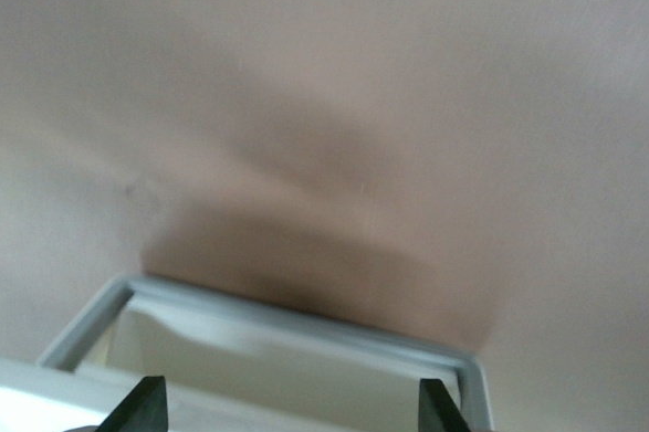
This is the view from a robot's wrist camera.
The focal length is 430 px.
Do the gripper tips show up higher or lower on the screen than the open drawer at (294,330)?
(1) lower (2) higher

(1)

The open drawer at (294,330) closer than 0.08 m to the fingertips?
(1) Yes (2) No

(2)

